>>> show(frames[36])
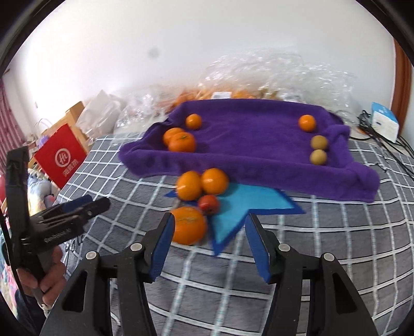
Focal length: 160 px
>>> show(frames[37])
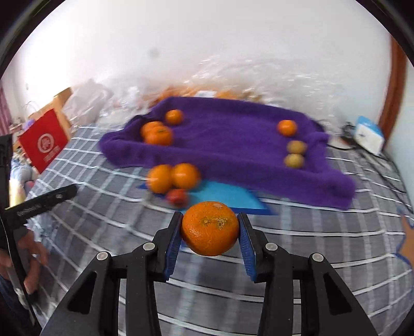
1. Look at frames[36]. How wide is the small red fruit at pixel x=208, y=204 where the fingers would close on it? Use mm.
24 millimeters
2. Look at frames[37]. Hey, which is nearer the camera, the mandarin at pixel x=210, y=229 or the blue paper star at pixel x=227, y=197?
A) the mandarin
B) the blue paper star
A)
